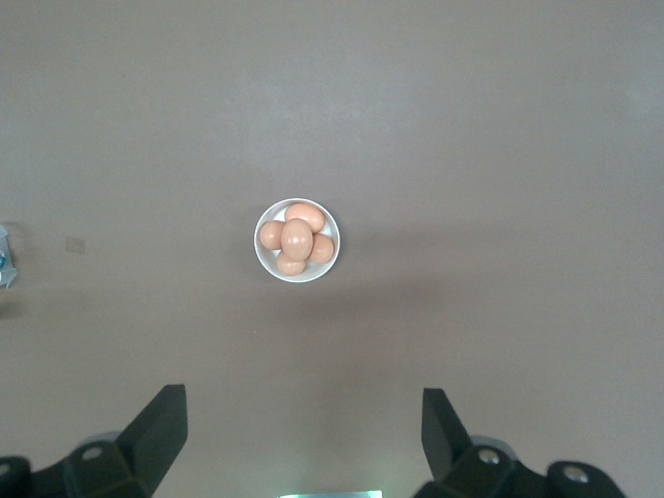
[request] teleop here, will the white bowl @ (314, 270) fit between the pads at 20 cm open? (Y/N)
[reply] Y
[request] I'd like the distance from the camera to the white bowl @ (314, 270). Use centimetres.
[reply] around 56.9 cm
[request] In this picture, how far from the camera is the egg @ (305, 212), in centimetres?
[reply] around 55.1 cm
